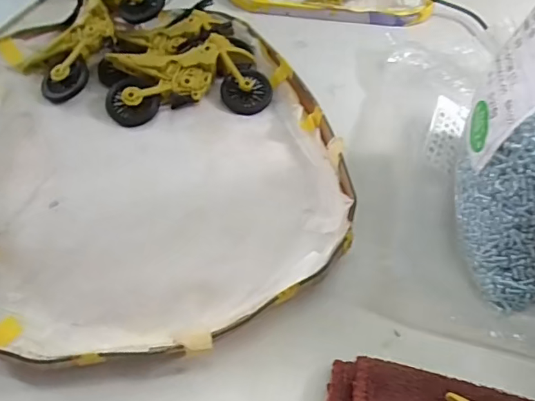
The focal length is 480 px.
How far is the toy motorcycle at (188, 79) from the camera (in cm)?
35.7
